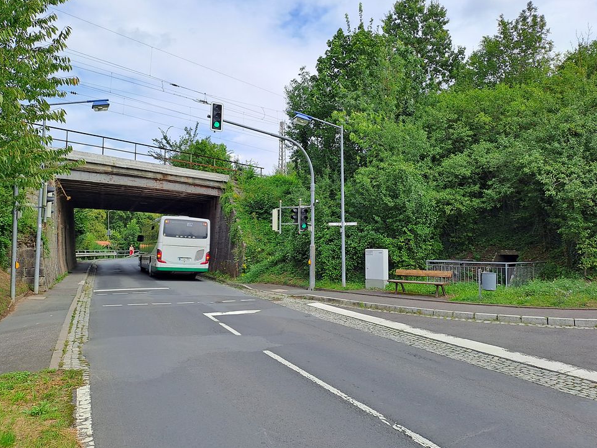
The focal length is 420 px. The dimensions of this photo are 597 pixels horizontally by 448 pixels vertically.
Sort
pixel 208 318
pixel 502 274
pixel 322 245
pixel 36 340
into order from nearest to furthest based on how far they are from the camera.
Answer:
pixel 36 340 → pixel 208 318 → pixel 502 274 → pixel 322 245

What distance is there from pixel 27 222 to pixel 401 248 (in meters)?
16.1

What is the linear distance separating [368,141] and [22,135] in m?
17.8

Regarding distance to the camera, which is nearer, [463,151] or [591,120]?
[591,120]

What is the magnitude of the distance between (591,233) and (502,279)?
3470mm

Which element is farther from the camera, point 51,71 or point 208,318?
point 208,318

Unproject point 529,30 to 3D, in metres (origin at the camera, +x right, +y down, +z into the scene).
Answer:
(17.74, -14.83, 32.48)

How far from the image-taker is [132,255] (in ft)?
241

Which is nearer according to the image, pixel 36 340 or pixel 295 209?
pixel 36 340

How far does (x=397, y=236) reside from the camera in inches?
748

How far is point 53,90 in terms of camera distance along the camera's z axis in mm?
8963

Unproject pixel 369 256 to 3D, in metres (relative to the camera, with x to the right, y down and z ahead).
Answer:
(3.02, 1.40, 18.05)

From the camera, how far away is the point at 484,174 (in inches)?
870

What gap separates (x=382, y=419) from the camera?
4.63 m

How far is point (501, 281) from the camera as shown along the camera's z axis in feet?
54.3

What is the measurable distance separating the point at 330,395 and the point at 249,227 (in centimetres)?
2198

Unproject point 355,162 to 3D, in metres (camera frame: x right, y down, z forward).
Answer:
(3.46, -3.73, 25.65)

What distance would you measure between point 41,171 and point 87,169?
16.8 meters

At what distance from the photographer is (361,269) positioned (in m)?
20.4

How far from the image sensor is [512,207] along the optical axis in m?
21.4

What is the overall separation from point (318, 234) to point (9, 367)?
49.4ft

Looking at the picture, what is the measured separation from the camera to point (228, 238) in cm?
2789

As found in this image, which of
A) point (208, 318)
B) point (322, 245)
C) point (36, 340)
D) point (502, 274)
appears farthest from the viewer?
point (322, 245)
